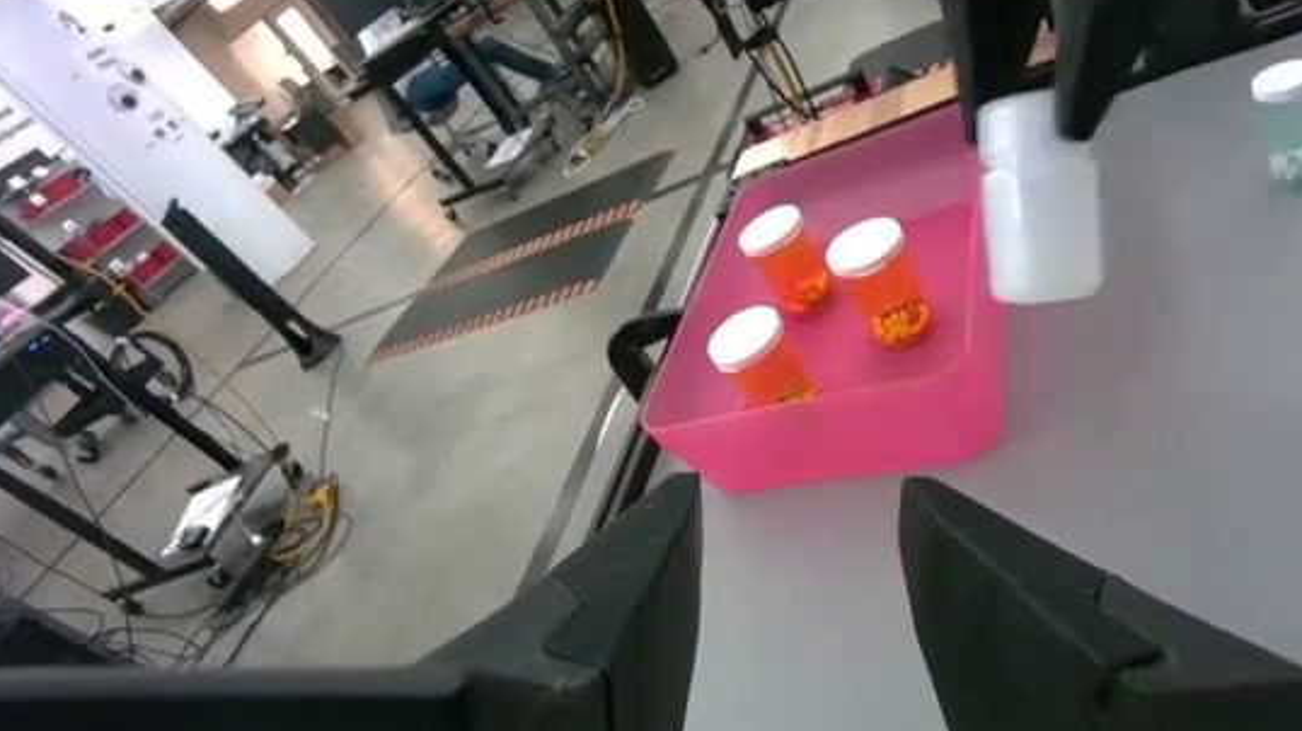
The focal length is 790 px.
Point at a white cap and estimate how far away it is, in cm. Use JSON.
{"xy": [862, 250], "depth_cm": 43.8}
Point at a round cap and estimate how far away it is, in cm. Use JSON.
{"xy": [1283, 83], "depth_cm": 37.1}
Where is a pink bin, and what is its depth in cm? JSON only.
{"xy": [906, 412], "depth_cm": 36.4}
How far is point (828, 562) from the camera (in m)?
0.38
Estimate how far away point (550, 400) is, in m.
2.42
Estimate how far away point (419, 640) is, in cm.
190.7
